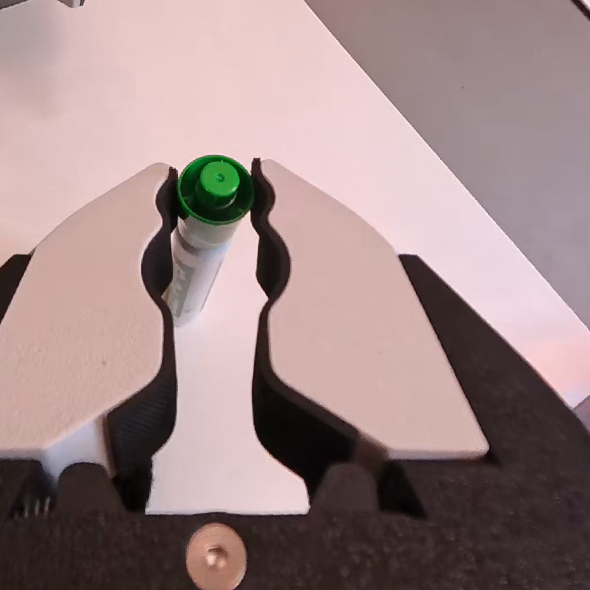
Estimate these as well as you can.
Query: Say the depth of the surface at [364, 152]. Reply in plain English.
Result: The surface at [364, 152] sits 26.9cm from the camera.
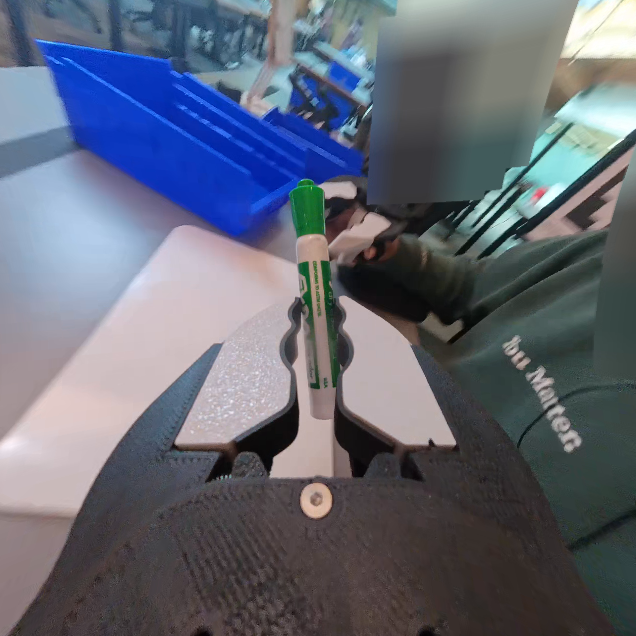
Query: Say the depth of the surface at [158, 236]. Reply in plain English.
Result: The surface at [158, 236] sits 33.5cm from the camera.
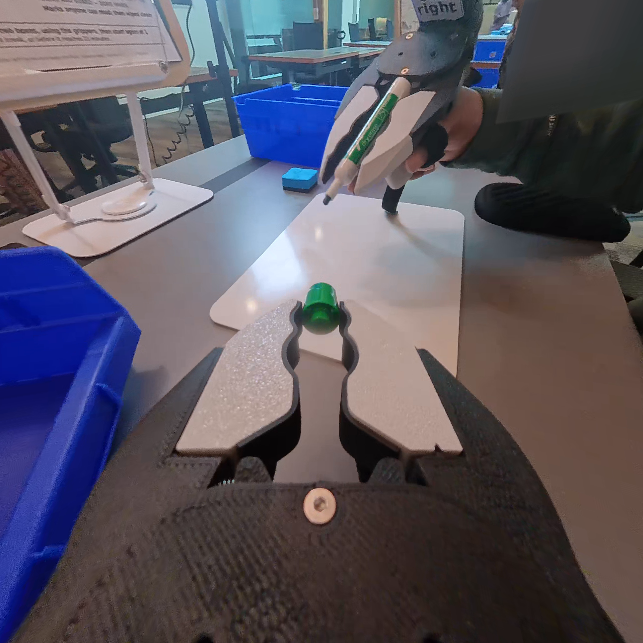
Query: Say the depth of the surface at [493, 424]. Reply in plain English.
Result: The surface at [493, 424] sits 7.0cm from the camera.
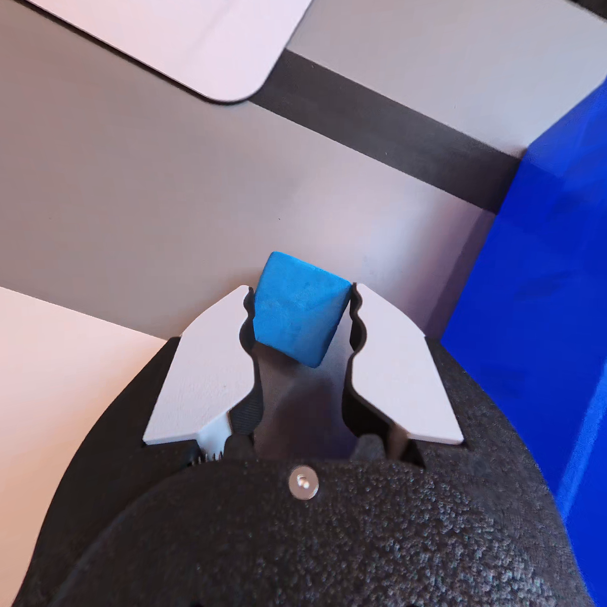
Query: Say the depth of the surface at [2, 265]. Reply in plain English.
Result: The surface at [2, 265] sits 15.5cm from the camera.
